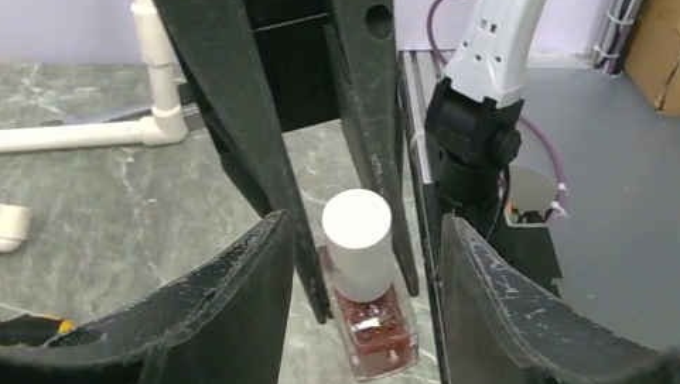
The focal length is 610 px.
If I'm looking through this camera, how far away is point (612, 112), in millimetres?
770

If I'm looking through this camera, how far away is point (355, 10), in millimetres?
167

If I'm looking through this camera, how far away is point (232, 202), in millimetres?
662

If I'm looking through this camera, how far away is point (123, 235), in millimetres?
632

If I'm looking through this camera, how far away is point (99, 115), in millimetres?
769

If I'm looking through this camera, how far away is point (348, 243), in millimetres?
136

